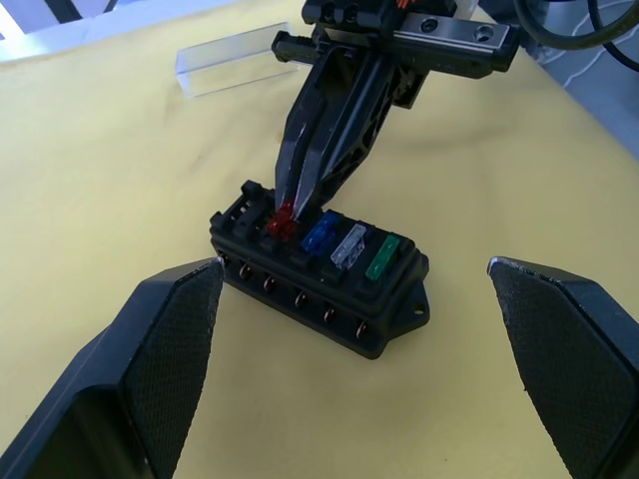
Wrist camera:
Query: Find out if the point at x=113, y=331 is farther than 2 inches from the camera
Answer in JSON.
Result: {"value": true}
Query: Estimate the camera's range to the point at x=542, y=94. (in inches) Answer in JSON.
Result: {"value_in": 9.2}
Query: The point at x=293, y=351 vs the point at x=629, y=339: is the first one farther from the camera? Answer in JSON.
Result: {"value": true}
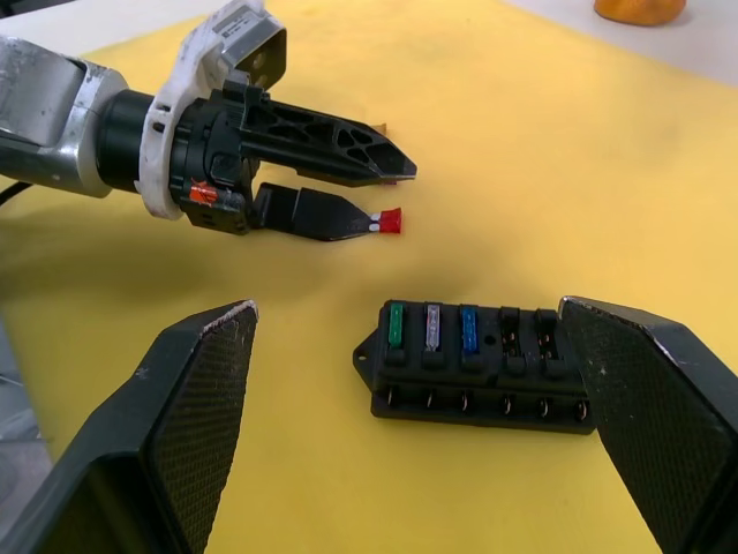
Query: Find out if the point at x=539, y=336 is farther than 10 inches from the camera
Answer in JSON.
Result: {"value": false}
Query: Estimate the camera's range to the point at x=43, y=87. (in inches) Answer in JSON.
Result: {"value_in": 7.6}
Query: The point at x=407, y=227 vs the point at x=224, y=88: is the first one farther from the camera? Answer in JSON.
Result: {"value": true}
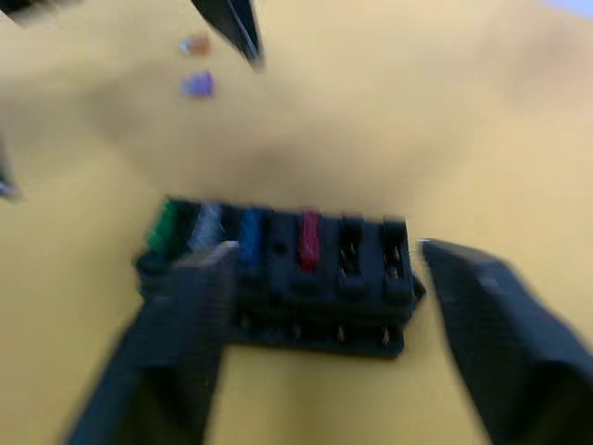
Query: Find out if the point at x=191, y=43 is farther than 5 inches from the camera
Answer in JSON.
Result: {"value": true}
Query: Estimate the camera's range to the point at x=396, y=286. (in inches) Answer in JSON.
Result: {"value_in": 5.0}
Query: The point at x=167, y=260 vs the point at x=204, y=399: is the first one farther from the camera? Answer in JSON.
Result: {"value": true}
